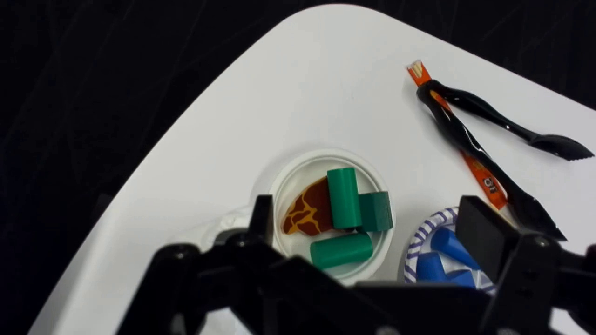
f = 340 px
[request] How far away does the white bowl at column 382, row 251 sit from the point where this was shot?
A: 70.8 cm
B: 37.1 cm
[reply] B: 37.1 cm
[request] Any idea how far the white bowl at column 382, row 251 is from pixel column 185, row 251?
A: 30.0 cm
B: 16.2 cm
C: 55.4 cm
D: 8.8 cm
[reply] A: 30.0 cm
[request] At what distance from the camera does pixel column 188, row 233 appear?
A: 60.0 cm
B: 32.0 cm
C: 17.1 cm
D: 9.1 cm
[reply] B: 32.0 cm
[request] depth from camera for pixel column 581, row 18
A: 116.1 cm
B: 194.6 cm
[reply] B: 194.6 cm
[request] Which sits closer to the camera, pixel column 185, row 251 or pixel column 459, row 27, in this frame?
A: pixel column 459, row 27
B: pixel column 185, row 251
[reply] B: pixel column 185, row 251
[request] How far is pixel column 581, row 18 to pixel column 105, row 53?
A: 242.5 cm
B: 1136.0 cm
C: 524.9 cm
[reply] A: 242.5 cm
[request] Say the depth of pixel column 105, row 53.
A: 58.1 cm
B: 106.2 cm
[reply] B: 106.2 cm
